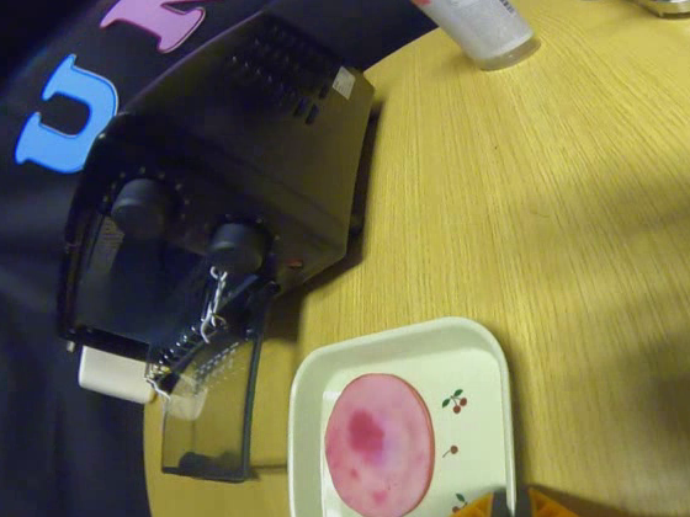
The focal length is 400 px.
Report the point-to-point distance between the cream tray seen at <402, 353> and the black oven seen at <229, 187>.
0.140 metres.
Which is closer: the surface at <651, 291>, the cream tray seen at <402, 353>?
The surface at <651, 291>.
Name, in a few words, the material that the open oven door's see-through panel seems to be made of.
Clear glass
camera to the black oven seen at <229, 187> distance pls
0.217 metres.
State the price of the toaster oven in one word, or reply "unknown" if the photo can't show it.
Unknown
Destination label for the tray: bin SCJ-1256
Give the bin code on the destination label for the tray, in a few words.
Bin SCJ-1256
depth of the surface at <396, 232>
0.260 metres.
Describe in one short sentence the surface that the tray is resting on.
The tray is resting on a light wood-grain tabletop.
